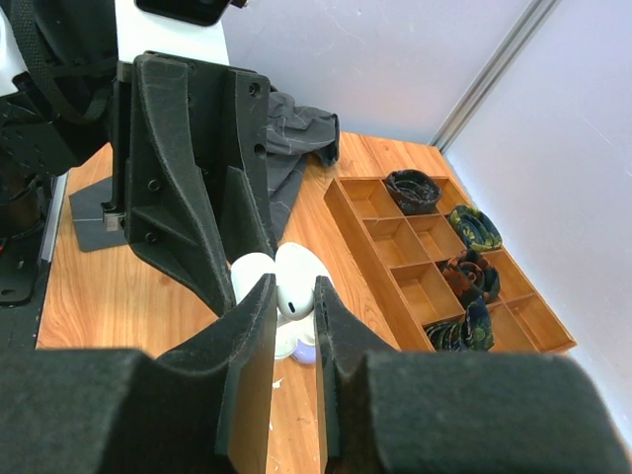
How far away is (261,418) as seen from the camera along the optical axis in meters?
0.09

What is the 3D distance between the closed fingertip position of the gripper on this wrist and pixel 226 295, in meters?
0.04

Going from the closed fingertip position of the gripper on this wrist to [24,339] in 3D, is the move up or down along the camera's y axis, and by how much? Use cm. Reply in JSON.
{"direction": "down", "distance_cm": 7.8}

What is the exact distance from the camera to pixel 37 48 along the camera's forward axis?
222 mm

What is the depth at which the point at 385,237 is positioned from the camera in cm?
61.2

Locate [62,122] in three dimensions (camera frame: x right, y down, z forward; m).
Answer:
(-0.170, -0.075, 0.258)

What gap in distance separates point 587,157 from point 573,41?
0.20m

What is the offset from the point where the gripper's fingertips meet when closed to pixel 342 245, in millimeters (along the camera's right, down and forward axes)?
(50, -3, 431)

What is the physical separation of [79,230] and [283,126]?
328 millimetres

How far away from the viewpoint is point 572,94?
640mm

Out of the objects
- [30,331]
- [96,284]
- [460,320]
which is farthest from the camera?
[460,320]

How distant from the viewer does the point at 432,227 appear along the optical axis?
651 millimetres

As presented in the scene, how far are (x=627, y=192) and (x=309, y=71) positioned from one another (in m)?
0.54

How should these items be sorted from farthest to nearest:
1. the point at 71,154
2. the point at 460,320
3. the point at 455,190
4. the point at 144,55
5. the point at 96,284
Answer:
1. the point at 455,190
2. the point at 460,320
3. the point at 96,284
4. the point at 71,154
5. the point at 144,55

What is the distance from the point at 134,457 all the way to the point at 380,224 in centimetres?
56.1

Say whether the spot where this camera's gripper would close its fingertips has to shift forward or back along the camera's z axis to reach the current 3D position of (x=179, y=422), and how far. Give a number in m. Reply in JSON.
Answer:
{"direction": "back", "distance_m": 0.104}

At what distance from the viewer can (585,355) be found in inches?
23.88

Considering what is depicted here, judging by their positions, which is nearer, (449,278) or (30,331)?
(30,331)

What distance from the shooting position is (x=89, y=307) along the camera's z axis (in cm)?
39.3

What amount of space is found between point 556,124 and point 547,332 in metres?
0.36

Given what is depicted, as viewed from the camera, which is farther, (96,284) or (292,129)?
(292,129)

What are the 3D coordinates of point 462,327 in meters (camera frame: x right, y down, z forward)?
(0.183, 0.114, 0.469)

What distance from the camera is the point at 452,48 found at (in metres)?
0.73

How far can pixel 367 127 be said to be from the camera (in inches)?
32.66

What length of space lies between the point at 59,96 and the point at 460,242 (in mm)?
549

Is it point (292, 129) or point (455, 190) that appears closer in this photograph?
point (292, 129)

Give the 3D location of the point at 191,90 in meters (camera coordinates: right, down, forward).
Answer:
(-0.062, -0.074, 0.195)
